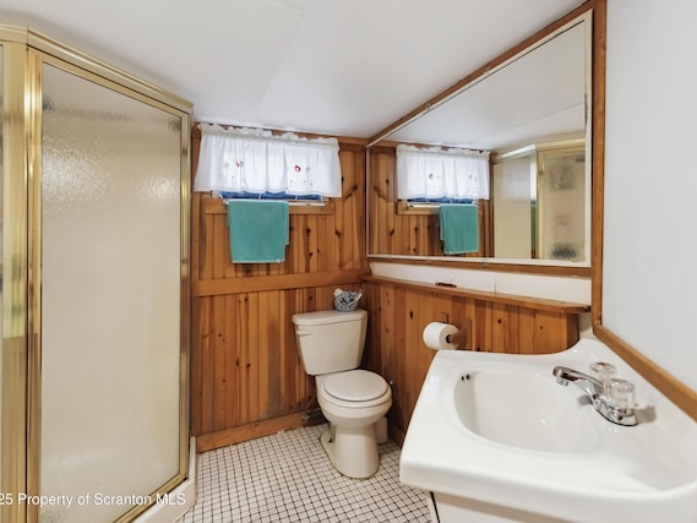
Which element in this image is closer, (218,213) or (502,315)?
(502,315)

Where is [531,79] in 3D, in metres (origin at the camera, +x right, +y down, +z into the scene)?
(0.70, -0.69, 1.19)

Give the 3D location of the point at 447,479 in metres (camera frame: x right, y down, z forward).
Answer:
(0.18, 0.39, 0.56)

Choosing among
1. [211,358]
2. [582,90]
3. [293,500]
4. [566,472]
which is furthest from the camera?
[211,358]

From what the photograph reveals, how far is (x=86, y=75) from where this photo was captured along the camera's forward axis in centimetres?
114

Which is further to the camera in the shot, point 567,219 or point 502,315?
point 502,315

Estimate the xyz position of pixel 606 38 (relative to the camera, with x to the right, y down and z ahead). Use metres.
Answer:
(0.77, -0.66, 0.92)

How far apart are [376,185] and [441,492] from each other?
1.93m

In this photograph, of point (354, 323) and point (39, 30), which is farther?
point (354, 323)

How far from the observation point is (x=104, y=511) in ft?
4.05

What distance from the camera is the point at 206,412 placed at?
1.98 meters

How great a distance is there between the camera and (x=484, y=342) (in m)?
1.35

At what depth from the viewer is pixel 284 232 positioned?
2.06 metres

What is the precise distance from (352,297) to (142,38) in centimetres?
161

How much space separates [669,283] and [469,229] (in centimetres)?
92

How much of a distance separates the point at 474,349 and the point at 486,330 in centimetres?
11

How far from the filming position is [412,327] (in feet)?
5.93

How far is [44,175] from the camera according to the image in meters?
1.05

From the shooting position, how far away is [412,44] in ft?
3.93

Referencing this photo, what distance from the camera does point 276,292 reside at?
6.98 ft

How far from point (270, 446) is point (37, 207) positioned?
1684 millimetres

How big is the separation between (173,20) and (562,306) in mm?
1554

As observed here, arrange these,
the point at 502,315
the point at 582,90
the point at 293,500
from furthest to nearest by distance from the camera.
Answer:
1. the point at 293,500
2. the point at 502,315
3. the point at 582,90
